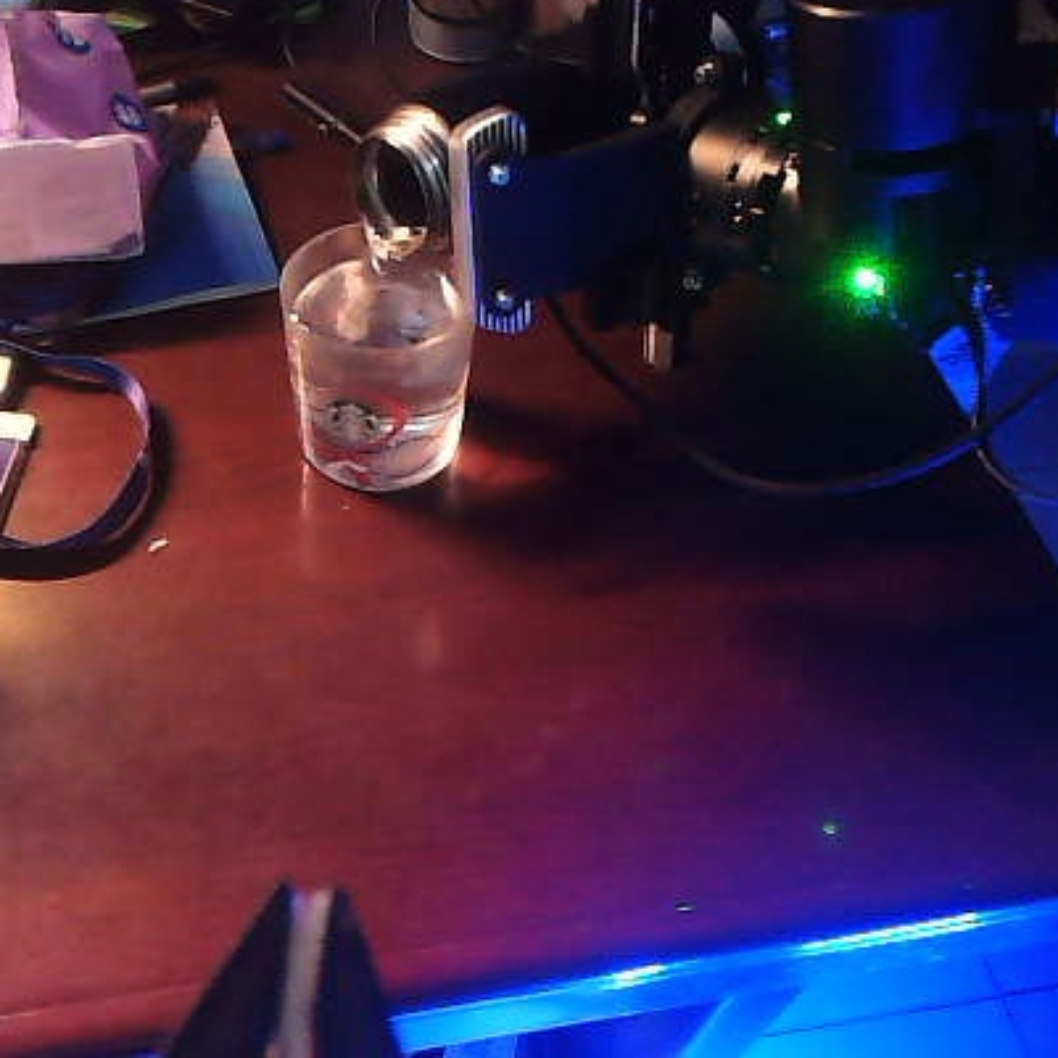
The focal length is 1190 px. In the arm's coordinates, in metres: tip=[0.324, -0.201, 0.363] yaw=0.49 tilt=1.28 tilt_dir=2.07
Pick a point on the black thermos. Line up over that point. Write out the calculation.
Black thermos: pixel (407, 180)
Spot straight below the gripper: below the image
Error right in the image: about -0.003 m
Error up in the image: about 0.328 m
Image right, in the arm's axes = (cos(yaw), sin(yaw)) = (cos(0.49), sin(0.49)) = (0.882, 0.471)
Image up, in the arm's axes = (-sin(yaw), cos(yaw)) = (-0.471, 0.882)
Move = error right * image right + error up * image up = -0.003 * (0.882, 0.471) + 0.328 * (-0.471, 0.882) = (-0.157, 0.288) m
Target = tip + move = (0.324, -0.201) + (-0.157, 0.288) = (0.167, 0.087) m
Distance to move = sqrt((-0.157)^2 + 0.288^2) = 0.328 m
Lined up to begin with (within 0.02 m)? 0.328 >= 0.02, so no
